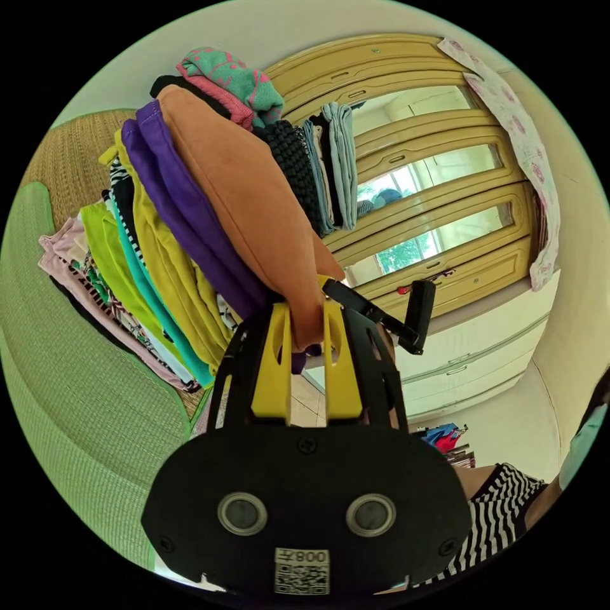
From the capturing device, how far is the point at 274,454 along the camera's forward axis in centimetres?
4.4

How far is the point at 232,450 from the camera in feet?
0.15

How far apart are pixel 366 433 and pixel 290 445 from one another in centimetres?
2.5

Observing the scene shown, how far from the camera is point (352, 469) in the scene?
0.04 meters

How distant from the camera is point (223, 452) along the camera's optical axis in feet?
0.14

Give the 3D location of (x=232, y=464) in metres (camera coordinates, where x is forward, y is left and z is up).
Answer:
(0.041, 0.024, -0.048)

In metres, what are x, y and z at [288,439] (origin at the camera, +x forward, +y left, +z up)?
(0.049, 0.006, -0.041)

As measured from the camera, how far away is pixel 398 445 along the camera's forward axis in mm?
45

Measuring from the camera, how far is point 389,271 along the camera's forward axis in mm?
1053

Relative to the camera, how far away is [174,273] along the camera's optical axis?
6.78 inches

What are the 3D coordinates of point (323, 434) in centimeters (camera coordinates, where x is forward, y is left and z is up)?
(5.0, -0.5, -4.0)

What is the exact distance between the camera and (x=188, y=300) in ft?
0.61

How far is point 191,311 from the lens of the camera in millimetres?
188
